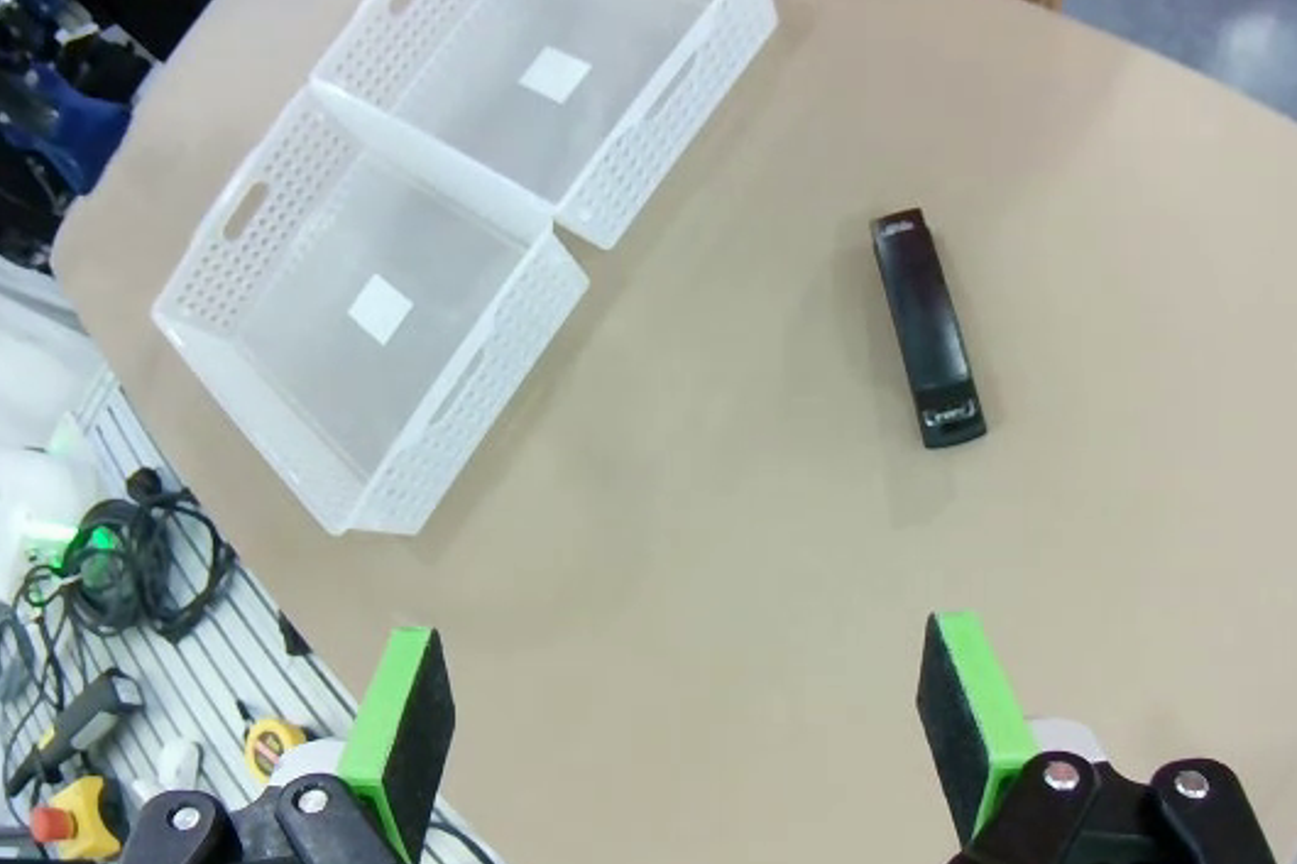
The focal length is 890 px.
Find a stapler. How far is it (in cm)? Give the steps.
Pixel: (928, 326)
Opposite edges: (898, 214), (957, 444)
Size in the image = sqrt((957 - 898)**2 + (444 - 214)**2) = 237 px
Real size ~ 11.9 cm
Distance from the camera = focal length * real size / size in the image = 890 * 11.9 / 237 = 44.7 cm
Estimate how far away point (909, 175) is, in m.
0.485
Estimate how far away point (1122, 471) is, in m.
0.395
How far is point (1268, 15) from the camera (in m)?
1.316
